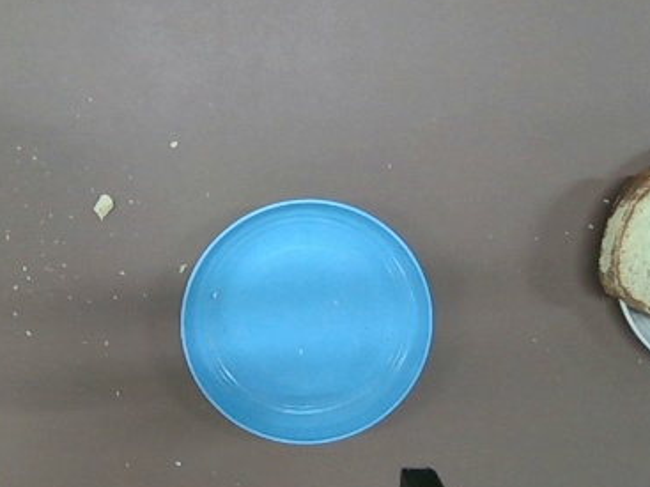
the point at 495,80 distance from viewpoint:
55.7 cm
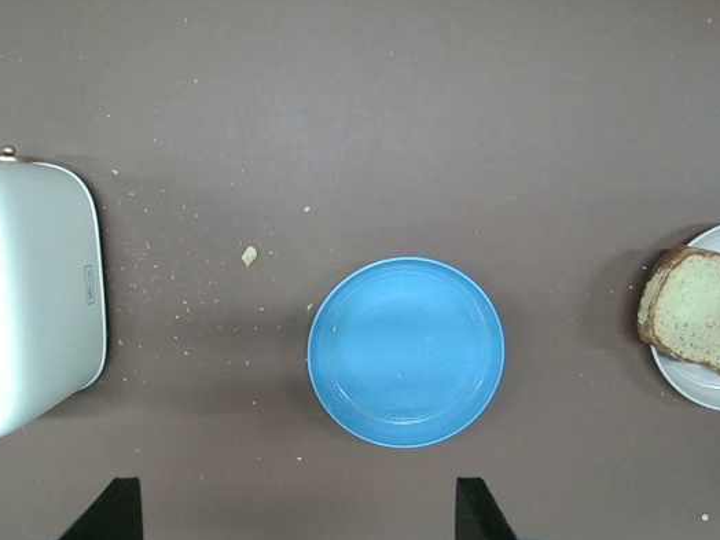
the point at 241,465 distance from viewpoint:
56.7 cm
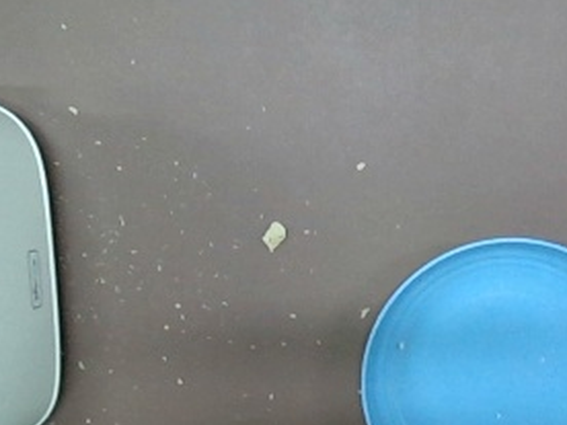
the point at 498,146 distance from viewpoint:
52.7 cm
